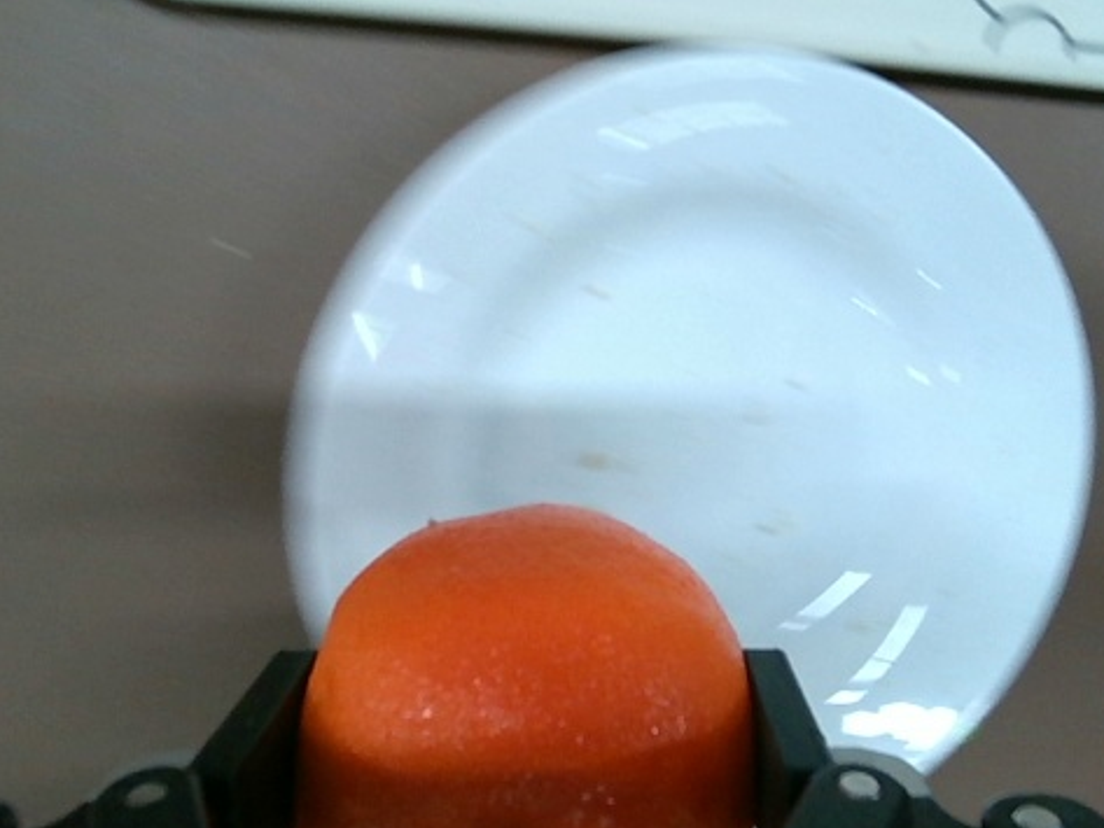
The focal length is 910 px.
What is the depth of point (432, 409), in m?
0.239
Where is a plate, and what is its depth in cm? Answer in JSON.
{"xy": [715, 297], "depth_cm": 26.4}
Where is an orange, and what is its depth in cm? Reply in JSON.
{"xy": [523, 724], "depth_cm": 12.2}
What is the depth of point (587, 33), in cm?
24.6
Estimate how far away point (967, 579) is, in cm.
28.5
